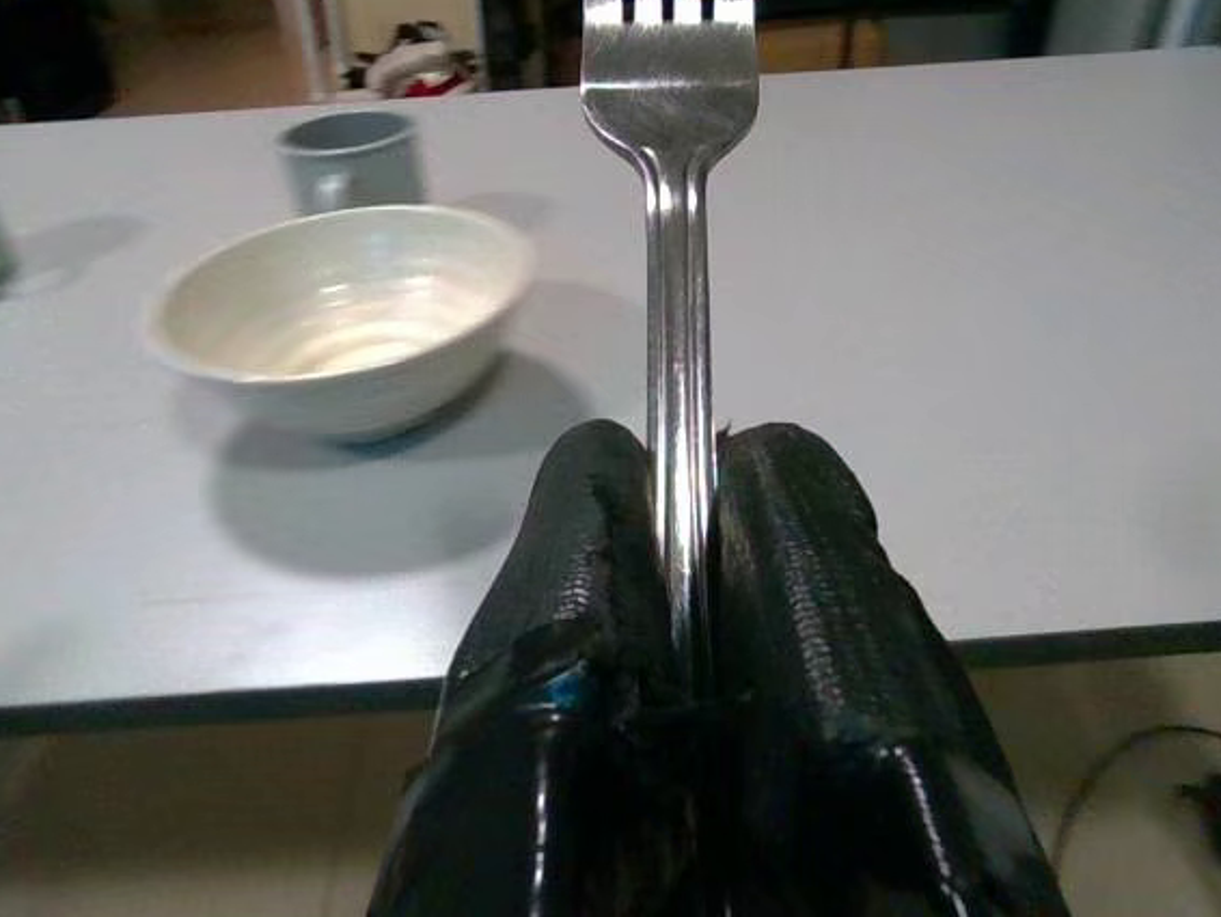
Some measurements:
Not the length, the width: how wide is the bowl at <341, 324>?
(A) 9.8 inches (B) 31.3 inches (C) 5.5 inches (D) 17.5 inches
(C) 5.5 inches
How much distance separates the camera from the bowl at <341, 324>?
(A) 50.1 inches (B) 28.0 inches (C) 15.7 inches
(C) 15.7 inches
